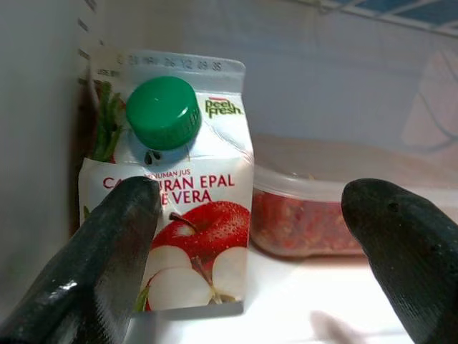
Would a 40 mm slot accommodate the green cap at (162, 112) widthwise? True or false? True
please estimate depth for the green cap at (162, 112)
Use a full sentence. Looking through the camera, the green cap at (162, 112) is about 92 mm away.
